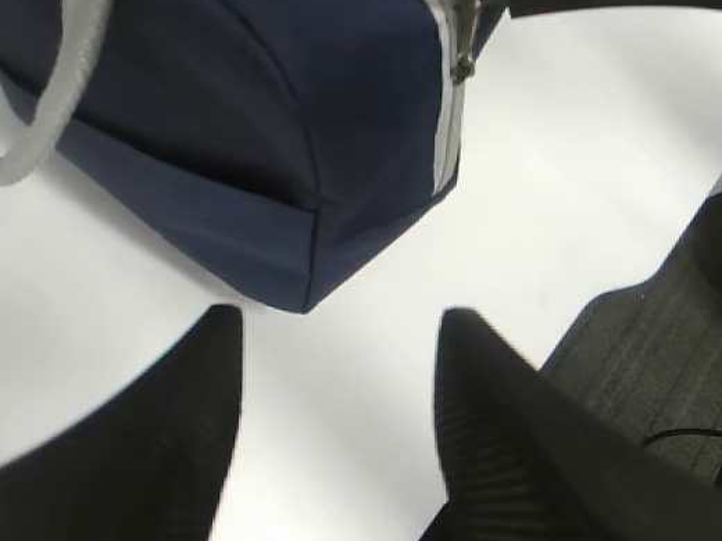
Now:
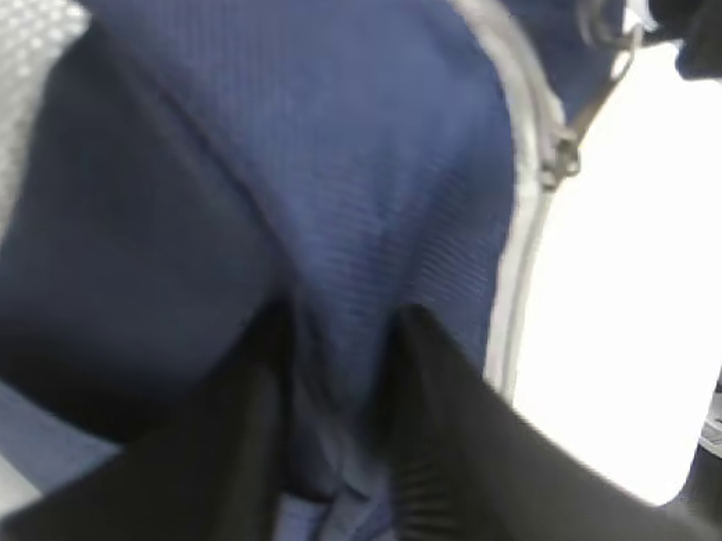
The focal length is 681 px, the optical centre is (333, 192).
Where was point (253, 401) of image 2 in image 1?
on the gripper
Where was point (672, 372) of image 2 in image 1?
[666, 191]
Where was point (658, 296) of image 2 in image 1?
[670, 127]
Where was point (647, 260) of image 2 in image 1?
[667, 94]
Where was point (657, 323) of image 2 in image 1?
[662, 150]
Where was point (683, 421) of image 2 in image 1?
[667, 231]
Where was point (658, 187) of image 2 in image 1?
[696, 28]
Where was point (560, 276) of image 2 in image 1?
[576, 105]
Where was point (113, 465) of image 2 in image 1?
on the gripper
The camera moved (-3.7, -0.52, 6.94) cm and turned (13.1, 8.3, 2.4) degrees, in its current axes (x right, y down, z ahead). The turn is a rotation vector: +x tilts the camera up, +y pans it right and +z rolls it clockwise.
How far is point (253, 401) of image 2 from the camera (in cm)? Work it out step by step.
Match in image 1: it moves with the camera, so can't triangulate
Depth by eye ~ 9.1 cm
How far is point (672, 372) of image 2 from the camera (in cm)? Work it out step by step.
Match in image 1: (666, 191)
Lens distortion: small
Without the rotation = (666, 191) rotated by (-13.1, -8.3, -2.4) degrees = (560, 333)
Disparity in x = 560 - 672 = -112 px
Pixels from centre = 560 - 333 = 227 px
Depth = (focal length * move right - pixels from centre * move ahead) / disparity = (681 * (-3.7) - 227 * 6.94) / (-112) = (-2519.7 - 1575.38) / (-112) = -4095.08 / (-112) = 36.6 cm
